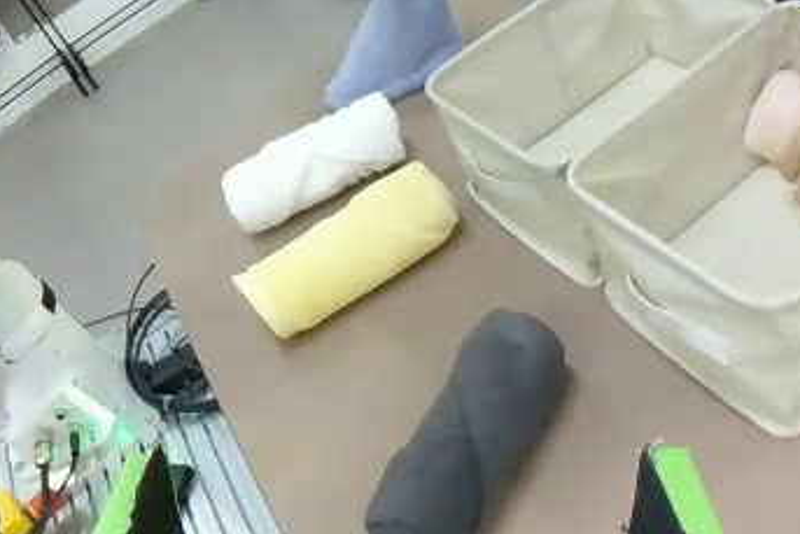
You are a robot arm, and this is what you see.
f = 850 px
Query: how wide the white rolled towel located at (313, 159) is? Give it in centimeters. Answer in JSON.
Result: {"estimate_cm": 8.4}
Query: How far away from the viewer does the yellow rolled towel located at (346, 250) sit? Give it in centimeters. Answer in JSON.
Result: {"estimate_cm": 79.3}
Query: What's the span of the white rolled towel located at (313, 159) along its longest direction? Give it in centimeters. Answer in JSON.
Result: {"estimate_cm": 21.1}
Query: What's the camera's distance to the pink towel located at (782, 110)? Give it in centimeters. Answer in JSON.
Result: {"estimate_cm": 66.6}
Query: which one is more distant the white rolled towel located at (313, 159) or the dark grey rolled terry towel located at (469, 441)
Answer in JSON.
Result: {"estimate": "white rolled towel"}
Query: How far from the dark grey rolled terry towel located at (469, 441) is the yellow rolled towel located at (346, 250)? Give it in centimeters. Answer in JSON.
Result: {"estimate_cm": 27.0}
